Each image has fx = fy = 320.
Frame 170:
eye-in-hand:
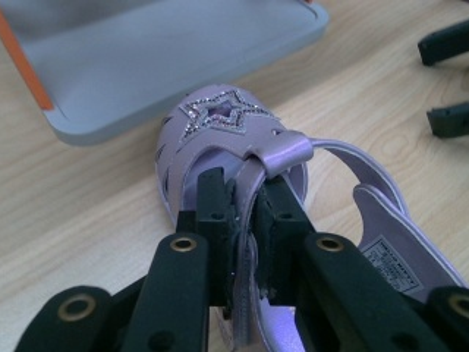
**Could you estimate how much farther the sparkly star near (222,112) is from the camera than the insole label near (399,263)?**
Approximately 2.7 centimeters.

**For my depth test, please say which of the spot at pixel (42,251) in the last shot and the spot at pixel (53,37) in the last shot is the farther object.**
The spot at pixel (53,37) in the last shot.

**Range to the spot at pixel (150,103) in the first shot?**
Approximately 20.2 centimeters.

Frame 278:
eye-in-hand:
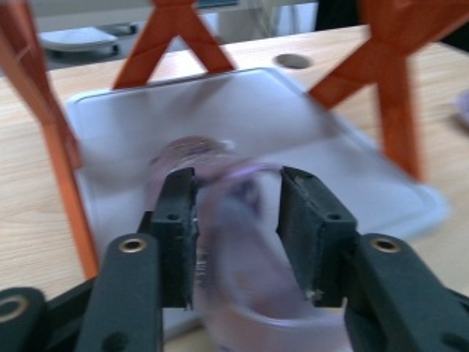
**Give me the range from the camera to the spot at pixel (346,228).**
Approximately 7.5 centimeters.

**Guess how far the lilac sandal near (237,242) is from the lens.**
Approximately 10.8 centimeters.

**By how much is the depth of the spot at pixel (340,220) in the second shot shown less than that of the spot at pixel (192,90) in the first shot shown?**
14.3 centimeters.

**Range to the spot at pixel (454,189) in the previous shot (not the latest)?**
Approximately 21.0 centimeters.

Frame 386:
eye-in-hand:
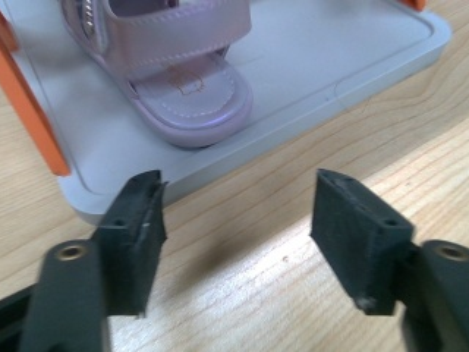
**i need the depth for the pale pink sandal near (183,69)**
Approximately 15.6 centimeters.

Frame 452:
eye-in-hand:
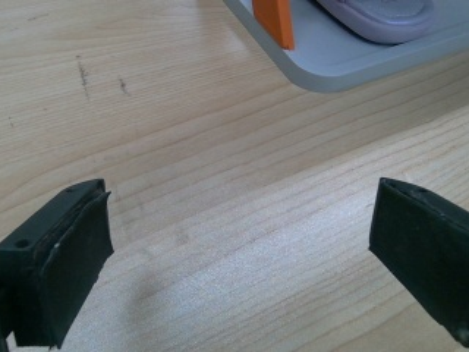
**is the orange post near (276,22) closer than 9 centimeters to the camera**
No.

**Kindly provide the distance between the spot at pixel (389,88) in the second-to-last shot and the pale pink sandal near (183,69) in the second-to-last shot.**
Approximately 11.8 centimeters.

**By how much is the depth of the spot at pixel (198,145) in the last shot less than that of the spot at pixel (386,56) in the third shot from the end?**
8.0 centimeters.

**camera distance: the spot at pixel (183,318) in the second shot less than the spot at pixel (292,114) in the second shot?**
Yes.

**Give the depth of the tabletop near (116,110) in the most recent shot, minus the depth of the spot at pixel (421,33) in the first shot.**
-12.9 centimeters.

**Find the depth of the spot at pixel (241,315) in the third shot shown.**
Approximately 11.9 centimeters.

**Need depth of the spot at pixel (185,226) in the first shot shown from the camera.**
Approximately 8.4 centimeters.

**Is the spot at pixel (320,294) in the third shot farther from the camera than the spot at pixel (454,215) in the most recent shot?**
Yes.

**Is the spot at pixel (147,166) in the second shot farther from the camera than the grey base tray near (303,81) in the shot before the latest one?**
Yes.

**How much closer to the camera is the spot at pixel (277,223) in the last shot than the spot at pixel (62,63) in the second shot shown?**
148.0 centimeters.

